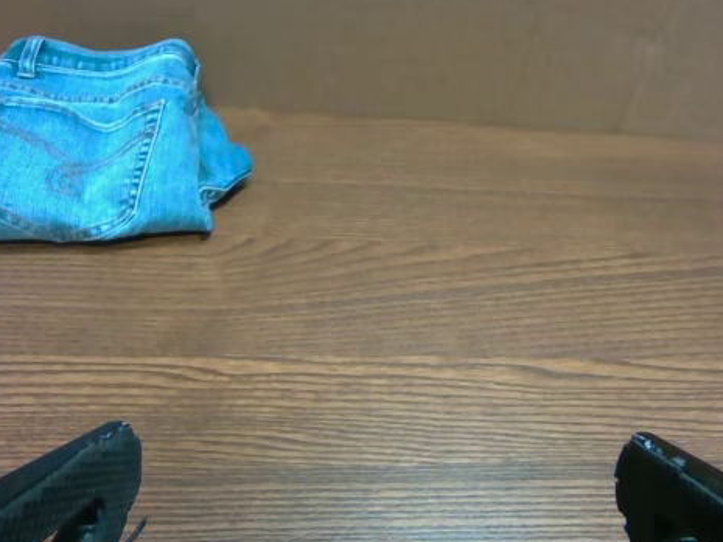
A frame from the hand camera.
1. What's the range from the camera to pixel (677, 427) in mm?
285
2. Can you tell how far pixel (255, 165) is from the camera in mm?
484
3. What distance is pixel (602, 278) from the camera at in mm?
389
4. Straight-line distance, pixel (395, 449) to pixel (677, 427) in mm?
168
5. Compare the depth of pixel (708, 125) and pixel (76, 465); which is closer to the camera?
pixel (76, 465)
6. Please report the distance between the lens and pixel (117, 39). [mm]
535
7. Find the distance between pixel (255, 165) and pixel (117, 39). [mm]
215
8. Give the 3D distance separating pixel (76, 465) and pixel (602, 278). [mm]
389
